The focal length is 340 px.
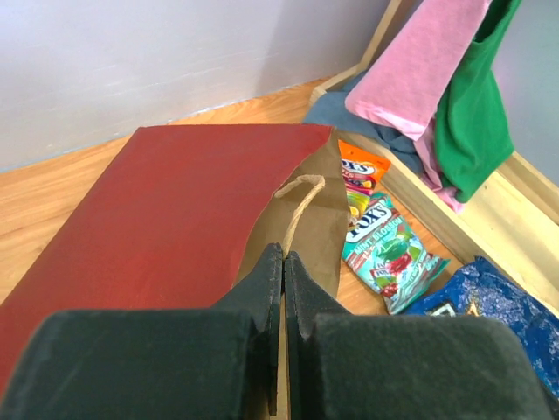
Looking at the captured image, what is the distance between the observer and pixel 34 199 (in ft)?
1.500

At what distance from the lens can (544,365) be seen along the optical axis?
0.421 meters

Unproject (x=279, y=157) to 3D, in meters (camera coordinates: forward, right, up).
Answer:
(0.282, -0.005, 0.045)

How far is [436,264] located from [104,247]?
17.59 inches

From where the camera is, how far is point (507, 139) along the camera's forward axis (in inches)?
24.55

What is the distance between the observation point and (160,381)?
31 millimetres

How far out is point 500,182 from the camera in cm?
64.7

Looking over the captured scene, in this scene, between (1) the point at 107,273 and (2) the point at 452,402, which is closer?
(2) the point at 452,402

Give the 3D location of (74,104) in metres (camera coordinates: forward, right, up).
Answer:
(0.439, -0.274, 0.141)

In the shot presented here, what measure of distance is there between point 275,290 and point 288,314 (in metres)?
0.016

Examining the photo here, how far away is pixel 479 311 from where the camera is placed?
460mm

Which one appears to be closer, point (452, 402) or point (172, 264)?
point (452, 402)

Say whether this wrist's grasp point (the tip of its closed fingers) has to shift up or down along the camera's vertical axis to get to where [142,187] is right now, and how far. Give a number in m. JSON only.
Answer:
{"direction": "up", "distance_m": 0.041}

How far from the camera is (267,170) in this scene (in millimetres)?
275

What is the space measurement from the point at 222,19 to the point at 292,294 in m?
0.462

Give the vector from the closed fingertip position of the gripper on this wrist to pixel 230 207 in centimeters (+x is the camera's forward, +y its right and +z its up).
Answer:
(10.9, -4.1, 2.2)

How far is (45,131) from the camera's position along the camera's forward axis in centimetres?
45.0

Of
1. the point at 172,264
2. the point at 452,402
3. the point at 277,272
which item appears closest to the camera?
the point at 452,402

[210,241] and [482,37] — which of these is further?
[482,37]

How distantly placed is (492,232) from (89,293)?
61.0 cm

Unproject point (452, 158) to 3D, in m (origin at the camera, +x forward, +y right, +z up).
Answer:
(0.534, 0.265, 0.085)

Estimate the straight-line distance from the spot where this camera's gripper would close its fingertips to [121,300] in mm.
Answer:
145

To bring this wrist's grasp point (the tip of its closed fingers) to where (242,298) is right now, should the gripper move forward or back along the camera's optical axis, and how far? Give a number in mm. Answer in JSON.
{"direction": "back", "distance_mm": 61}

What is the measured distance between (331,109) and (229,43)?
19.3cm

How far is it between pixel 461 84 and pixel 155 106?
42.5 cm

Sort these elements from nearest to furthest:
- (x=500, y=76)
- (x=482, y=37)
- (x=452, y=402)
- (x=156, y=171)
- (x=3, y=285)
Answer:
(x=452, y=402) → (x=156, y=171) → (x=482, y=37) → (x=3, y=285) → (x=500, y=76)

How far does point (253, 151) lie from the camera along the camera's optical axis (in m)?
0.296
